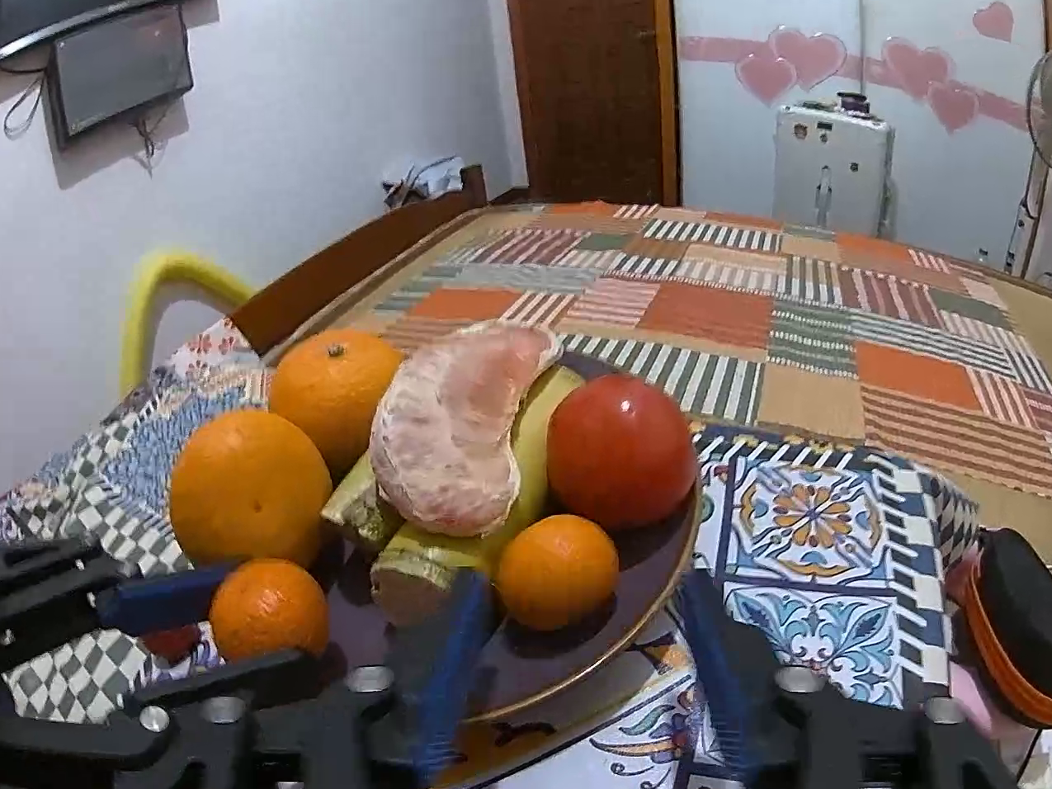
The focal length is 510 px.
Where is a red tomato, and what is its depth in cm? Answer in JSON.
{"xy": [620, 460], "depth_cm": 14.8}
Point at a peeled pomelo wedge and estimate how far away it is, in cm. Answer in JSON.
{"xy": [457, 440], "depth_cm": 14.4}
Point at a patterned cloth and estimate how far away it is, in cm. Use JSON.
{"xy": [817, 547], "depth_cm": 17.4}
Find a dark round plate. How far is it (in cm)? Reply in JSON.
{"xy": [595, 639], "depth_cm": 13.2}
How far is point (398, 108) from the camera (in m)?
1.61
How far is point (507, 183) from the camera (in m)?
2.55
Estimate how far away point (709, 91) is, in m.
1.50
